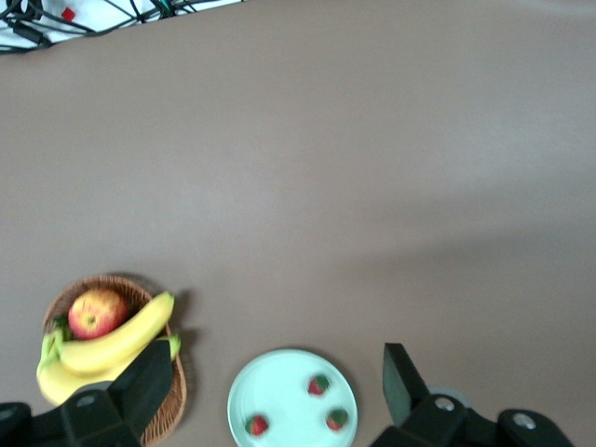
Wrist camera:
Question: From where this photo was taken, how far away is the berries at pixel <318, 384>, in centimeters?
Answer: about 54.8 centimeters

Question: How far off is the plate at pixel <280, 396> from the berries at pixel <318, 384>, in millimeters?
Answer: about 70 millimeters

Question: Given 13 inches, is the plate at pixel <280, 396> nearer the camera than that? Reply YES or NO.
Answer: NO

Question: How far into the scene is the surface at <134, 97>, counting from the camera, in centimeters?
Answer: about 55.6 centimeters

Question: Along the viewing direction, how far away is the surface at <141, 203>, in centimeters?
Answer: about 56.7 centimeters

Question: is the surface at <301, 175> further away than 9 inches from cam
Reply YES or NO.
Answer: YES

